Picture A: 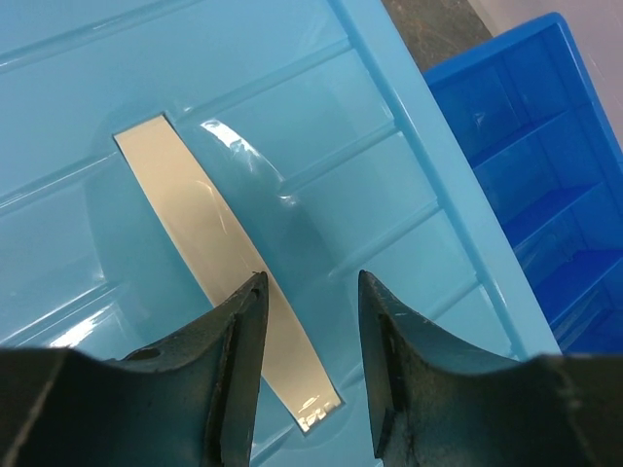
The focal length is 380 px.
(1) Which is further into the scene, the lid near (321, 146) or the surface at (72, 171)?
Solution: Of the lid near (321, 146) and the surface at (72, 171), the one farther from the camera is the lid near (321, 146).
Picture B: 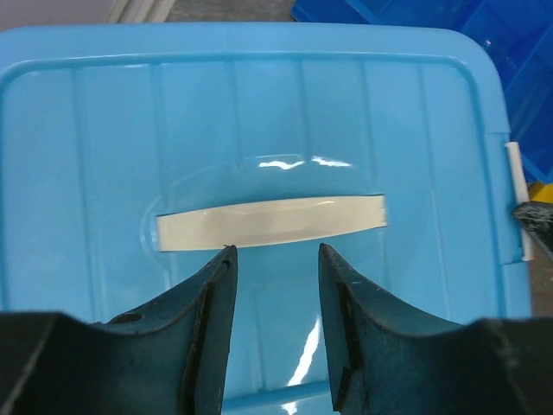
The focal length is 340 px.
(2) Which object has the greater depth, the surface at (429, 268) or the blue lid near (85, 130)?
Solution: Of the pair the surface at (429, 268) and the blue lid near (85, 130), the one farther out is the surface at (429, 268).
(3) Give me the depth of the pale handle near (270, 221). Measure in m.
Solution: The camera is separated from the pale handle near (270, 221) by 0.195 metres.
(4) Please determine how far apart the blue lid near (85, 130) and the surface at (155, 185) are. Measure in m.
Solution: Straight-line distance, the blue lid near (85, 130) to the surface at (155, 185): 0.048 metres.
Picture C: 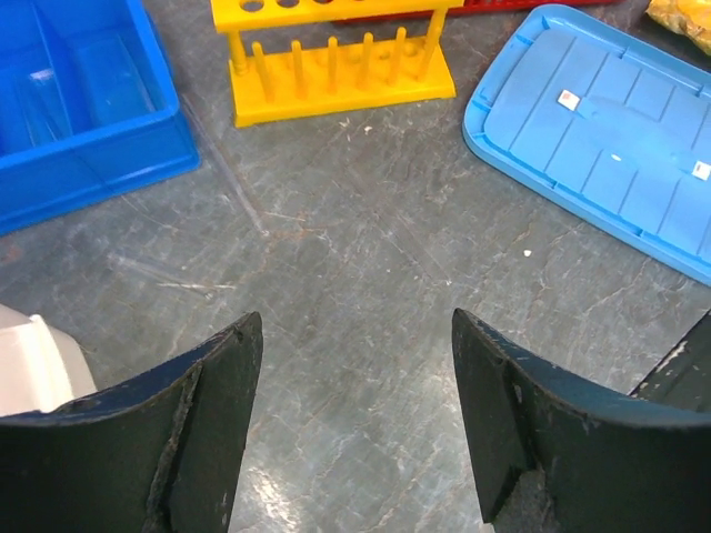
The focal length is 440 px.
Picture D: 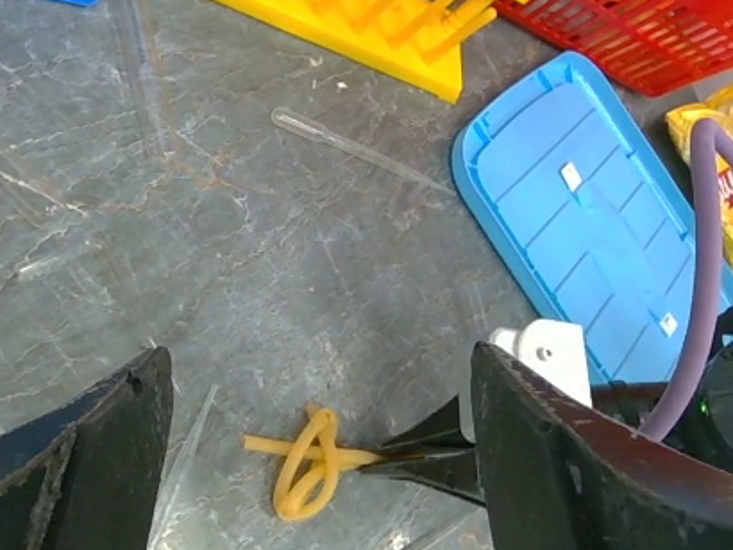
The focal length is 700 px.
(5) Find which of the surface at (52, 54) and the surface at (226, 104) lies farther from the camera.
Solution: Out of the surface at (52, 54) and the surface at (226, 104), the one further from the camera is the surface at (226, 104).
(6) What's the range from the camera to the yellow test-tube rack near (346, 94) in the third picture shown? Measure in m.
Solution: In camera coordinates, the yellow test-tube rack near (346, 94) in the third picture shown has a depth of 0.447 metres.
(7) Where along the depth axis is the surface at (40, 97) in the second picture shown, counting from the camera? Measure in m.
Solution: The distance from the camera to the surface at (40, 97) in the second picture shown is 0.183 metres.
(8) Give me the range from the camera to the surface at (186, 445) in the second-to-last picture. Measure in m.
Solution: The depth at the surface at (186, 445) in the second-to-last picture is 0.084 metres.
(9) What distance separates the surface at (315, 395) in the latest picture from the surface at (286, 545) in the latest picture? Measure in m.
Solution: A string stretched from the surface at (315, 395) in the latest picture to the surface at (286, 545) in the latest picture would measure 0.084 metres.
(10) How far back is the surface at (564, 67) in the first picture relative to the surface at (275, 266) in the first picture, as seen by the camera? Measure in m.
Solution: The surface at (564, 67) in the first picture sits deeper in the scene than the surface at (275, 266) in the first picture, by 0.211 metres.
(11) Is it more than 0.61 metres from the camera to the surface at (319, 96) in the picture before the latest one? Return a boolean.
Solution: False
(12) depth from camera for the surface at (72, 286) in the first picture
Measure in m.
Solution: The distance from the camera to the surface at (72, 286) in the first picture is 0.127 metres.
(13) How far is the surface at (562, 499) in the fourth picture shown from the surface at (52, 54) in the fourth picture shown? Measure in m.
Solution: Measured in 3D, the distance from the surface at (562, 499) in the fourth picture shown to the surface at (52, 54) in the fourth picture shown is 0.376 metres.
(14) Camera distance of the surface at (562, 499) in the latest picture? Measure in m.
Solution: The z-distance from the camera to the surface at (562, 499) in the latest picture is 0.093 metres.
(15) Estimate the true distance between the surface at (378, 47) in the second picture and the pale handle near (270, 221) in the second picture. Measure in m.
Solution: The segment joining the surface at (378, 47) in the second picture and the pale handle near (270, 221) in the second picture has a length of 0.134 metres.
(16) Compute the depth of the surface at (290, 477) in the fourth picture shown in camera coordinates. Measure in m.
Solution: The camera's distance to the surface at (290, 477) in the fourth picture shown comes out to 0.375 metres.
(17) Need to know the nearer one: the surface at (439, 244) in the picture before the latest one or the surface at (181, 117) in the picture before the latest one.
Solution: For the surface at (439, 244) in the picture before the latest one versus the surface at (181, 117) in the picture before the latest one, closer to the camera is the surface at (181, 117) in the picture before the latest one.
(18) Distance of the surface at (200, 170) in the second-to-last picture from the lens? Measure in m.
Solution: From the look of it, the surface at (200, 170) in the second-to-last picture is 0.422 metres from the camera.
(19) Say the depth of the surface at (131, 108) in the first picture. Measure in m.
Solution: In camera coordinates, the surface at (131, 108) in the first picture has a depth of 0.138 metres.
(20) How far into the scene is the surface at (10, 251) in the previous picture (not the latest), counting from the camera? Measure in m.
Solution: The surface at (10, 251) in the previous picture (not the latest) appears at a camera distance of 0.383 metres.
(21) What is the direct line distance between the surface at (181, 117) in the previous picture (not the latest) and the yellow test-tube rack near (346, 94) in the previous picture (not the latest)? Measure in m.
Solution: The vector from the surface at (181, 117) in the previous picture (not the latest) to the yellow test-tube rack near (346, 94) in the previous picture (not the latest) has a length of 0.168 metres.
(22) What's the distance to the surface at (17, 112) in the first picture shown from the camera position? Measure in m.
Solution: Seen from the camera, the surface at (17, 112) in the first picture shown lies at a depth of 0.125 metres.
